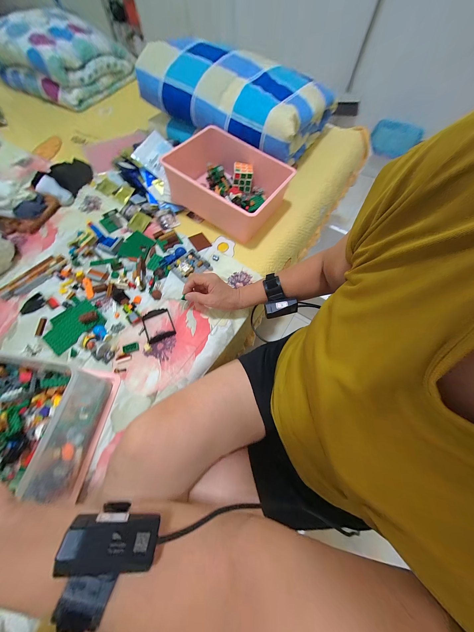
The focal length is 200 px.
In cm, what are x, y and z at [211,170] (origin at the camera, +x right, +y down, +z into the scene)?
(-7.9, -46.0, 62.9)

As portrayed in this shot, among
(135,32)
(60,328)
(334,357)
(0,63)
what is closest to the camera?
(334,357)

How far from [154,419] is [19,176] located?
3.118ft

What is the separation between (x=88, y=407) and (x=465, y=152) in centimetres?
55.8

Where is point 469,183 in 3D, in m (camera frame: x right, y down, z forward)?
(0.160, -0.091, 0.137)

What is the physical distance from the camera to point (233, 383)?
387 mm

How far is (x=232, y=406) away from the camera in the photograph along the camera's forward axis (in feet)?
1.200

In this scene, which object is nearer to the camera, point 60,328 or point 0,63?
point 60,328

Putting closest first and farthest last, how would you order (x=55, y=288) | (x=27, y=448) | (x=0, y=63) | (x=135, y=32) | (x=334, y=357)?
1. (x=334, y=357)
2. (x=27, y=448)
3. (x=55, y=288)
4. (x=0, y=63)
5. (x=135, y=32)

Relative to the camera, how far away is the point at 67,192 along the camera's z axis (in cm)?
63.3

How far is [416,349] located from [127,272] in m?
0.596

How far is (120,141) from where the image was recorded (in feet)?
2.467

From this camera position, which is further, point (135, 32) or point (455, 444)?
point (135, 32)

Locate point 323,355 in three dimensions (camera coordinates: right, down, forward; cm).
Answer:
(10.7, 4.9, 24.6)

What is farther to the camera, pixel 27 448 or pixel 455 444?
pixel 27 448

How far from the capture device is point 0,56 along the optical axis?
2.767ft

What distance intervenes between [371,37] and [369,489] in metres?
2.189

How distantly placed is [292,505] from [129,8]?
8.674 feet

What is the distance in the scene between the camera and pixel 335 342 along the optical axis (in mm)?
230

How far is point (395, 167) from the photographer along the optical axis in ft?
0.643

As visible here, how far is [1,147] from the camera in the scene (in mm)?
778

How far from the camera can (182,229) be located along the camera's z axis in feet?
1.950

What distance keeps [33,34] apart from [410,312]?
60.94 inches
